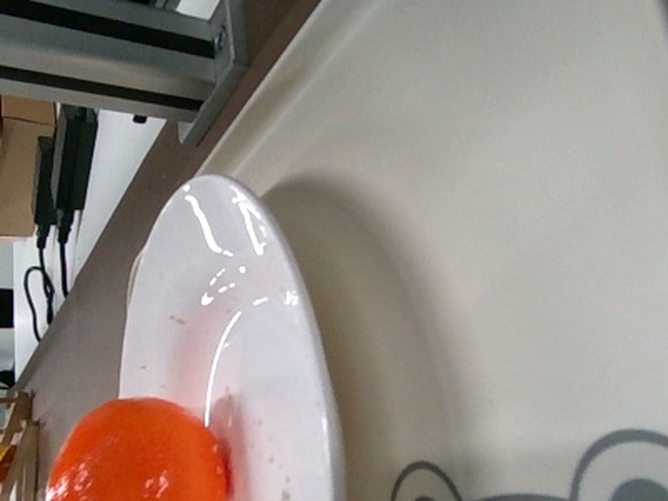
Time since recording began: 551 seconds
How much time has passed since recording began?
551 seconds
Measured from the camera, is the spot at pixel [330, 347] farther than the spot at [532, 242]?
yes
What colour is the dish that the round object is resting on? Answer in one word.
White
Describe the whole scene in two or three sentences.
A glossy plate holds a shiny, rounded object near the bottom left, and the plate casts a shadow on a pale surface with grey curled patterns. In the background there are a metal frame piece, black adapters with cables and a cardboard-coloured box.
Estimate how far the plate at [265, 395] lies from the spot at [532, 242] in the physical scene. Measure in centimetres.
15.0
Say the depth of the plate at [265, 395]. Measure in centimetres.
26.8
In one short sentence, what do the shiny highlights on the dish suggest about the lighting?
Bright light from above is reflecting off its glossy surface.
